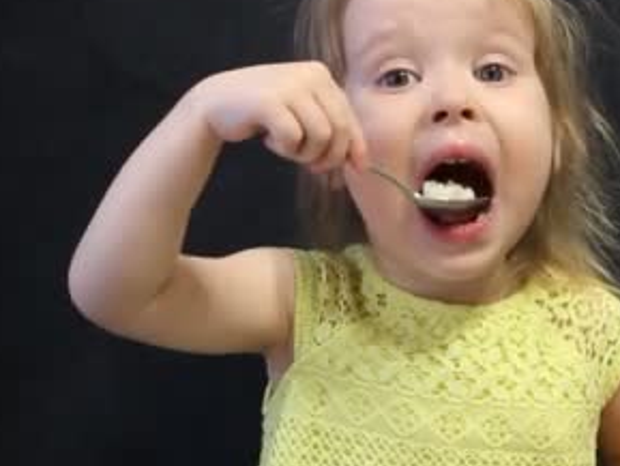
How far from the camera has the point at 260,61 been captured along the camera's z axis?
3.84ft

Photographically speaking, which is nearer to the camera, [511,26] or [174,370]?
[511,26]

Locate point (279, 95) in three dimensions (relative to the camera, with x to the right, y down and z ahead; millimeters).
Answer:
(-16, -73, 741)

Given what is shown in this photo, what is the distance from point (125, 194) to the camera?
816 mm

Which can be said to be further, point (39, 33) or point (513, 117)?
point (39, 33)

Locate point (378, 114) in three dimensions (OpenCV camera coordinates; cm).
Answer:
(5, -8, 92)

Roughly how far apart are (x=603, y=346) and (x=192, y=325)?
31 cm

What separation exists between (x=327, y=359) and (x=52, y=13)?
1.33 feet

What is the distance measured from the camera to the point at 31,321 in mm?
1149

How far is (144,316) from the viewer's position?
87 cm

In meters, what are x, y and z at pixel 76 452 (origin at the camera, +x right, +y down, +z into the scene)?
(-0.19, 0.18, 1.16)

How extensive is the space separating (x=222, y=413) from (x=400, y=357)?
0.91 feet

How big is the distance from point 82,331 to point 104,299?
0.32 m

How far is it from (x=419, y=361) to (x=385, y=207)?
0.11 meters

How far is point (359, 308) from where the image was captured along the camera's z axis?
3.21 ft

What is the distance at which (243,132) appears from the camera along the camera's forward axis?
0.76 metres

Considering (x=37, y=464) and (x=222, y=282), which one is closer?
(x=222, y=282)

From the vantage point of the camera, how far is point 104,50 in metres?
1.16

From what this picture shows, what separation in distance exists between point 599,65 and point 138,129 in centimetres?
39

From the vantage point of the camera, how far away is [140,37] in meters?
1.16

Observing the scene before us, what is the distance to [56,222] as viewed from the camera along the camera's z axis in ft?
3.76
